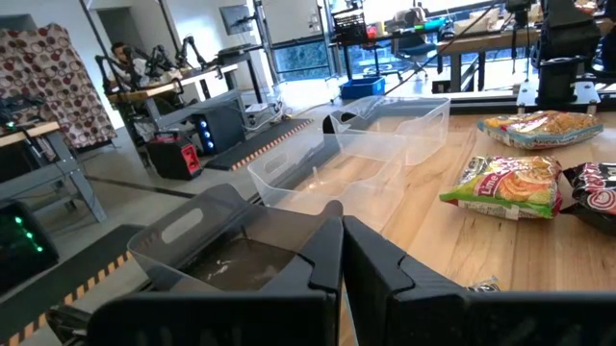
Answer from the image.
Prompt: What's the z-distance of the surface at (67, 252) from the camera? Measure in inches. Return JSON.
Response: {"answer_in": 79.2}

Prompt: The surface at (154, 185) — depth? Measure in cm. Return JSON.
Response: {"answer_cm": 280.5}

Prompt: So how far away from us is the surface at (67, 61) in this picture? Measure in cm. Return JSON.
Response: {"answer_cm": 278.8}

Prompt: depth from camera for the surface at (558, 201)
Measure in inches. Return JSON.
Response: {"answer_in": 12.8}

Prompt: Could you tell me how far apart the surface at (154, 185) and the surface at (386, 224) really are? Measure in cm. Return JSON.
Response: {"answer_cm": 283.8}

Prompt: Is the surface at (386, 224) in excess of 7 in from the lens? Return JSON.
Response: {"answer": true}

